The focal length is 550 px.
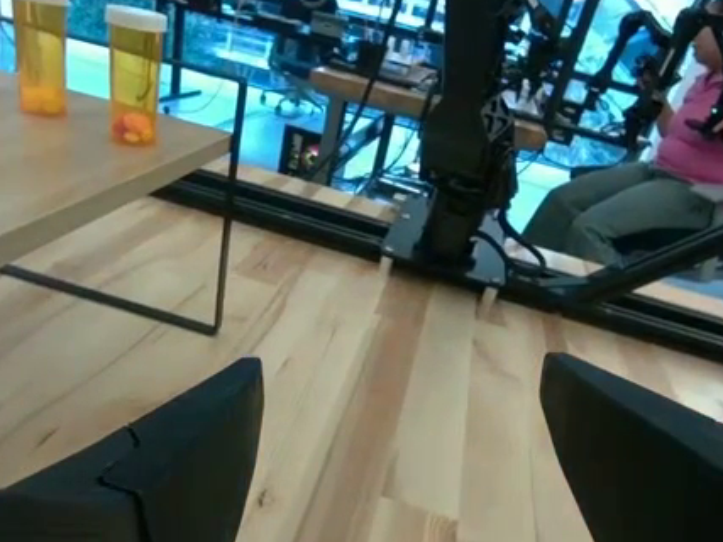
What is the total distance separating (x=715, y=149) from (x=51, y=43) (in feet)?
6.268

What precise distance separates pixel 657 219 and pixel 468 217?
5.171ft

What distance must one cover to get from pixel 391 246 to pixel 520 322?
5.67 inches

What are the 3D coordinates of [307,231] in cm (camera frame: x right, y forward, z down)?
(-5.7, 57.5, -4.1)

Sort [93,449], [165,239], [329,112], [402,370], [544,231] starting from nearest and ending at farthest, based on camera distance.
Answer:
[93,449]
[402,370]
[165,239]
[329,112]
[544,231]

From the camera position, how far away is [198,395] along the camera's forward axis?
8.4 centimetres

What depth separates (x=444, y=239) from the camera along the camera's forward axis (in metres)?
0.548

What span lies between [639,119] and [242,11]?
2.828 metres

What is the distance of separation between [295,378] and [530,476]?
0.534 ft

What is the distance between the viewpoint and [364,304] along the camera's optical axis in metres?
0.485

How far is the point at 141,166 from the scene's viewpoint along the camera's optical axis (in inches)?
9.80

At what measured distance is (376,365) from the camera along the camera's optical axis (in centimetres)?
40.7

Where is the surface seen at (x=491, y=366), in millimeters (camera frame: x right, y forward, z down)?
(104, 440, 77)

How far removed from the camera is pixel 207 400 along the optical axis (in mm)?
82

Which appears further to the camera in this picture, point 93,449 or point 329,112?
point 329,112

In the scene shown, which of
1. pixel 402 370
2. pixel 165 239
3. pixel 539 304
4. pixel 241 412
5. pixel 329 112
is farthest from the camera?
pixel 329 112

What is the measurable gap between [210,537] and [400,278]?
0.474 metres

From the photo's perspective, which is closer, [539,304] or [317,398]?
[317,398]

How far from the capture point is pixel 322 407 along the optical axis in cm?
35.1

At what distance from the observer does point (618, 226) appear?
1877mm

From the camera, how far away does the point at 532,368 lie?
0.451 metres

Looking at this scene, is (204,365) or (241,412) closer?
(241,412)

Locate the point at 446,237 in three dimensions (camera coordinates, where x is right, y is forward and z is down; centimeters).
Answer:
(8.3, 54.7, -3.2)
